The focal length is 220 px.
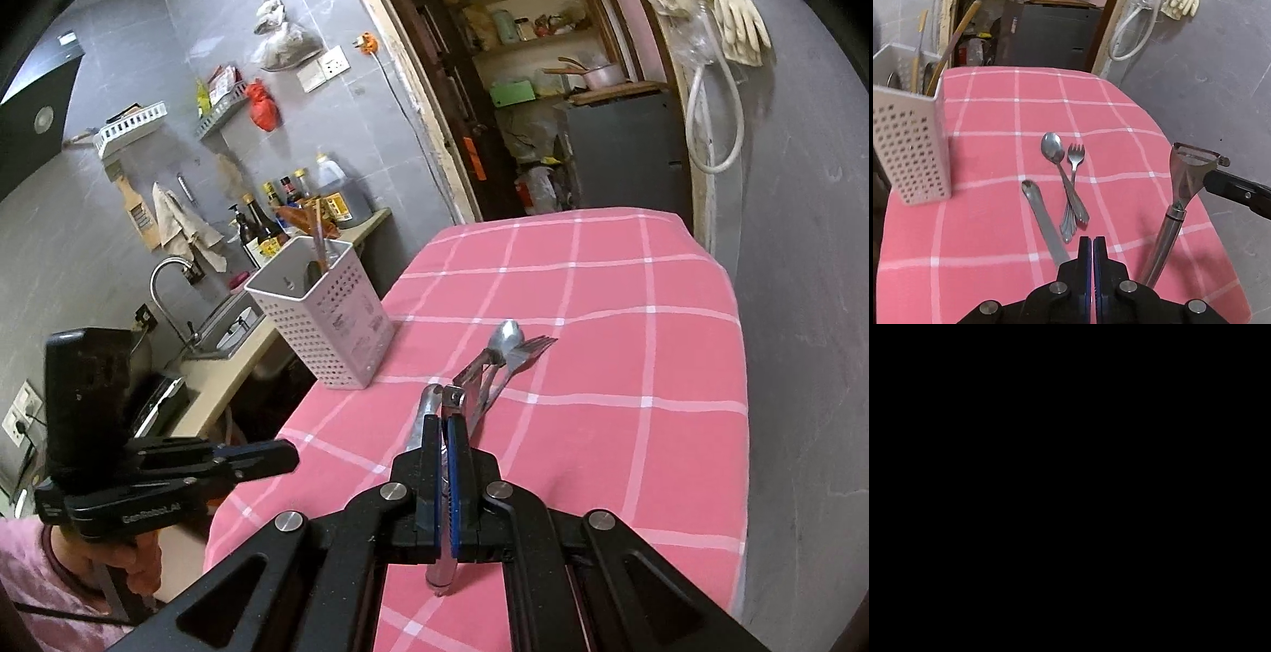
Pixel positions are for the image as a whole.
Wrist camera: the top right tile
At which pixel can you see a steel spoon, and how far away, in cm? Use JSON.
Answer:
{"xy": [1052, 150], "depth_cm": 33.4}

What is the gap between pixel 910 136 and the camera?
165 mm

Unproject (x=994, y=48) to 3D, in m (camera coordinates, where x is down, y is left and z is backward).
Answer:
(-0.919, 0.635, -1.555)

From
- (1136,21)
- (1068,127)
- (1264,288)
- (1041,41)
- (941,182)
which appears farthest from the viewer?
(1041,41)

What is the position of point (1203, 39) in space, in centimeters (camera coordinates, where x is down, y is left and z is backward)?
(-46.3, -45.7, -62.0)

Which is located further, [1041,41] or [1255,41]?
[1041,41]

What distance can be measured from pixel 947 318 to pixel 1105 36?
110.0cm

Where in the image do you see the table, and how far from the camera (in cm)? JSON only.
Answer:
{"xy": [978, 241], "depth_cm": 20.9}

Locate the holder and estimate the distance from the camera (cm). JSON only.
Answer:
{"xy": [903, 147], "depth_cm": 16.8}

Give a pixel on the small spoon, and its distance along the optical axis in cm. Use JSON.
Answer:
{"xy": [1059, 168], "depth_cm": 31.7}

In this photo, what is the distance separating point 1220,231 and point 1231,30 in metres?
0.721

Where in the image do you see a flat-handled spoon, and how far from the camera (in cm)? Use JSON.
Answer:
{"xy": [1040, 212], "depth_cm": 25.3}

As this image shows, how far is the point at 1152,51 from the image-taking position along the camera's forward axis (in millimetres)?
854

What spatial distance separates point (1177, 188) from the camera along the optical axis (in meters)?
0.168

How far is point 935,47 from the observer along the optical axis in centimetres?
63.9

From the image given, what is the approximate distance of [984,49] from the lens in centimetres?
153.6

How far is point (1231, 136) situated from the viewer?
590mm

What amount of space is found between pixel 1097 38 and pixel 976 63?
1.034 meters

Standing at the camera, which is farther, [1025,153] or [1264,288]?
[1264,288]

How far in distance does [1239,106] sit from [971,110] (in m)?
0.739

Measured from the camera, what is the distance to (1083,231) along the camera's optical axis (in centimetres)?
25.4

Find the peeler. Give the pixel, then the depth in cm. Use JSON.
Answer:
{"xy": [1181, 183], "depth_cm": 16.5}

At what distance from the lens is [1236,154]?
579 millimetres
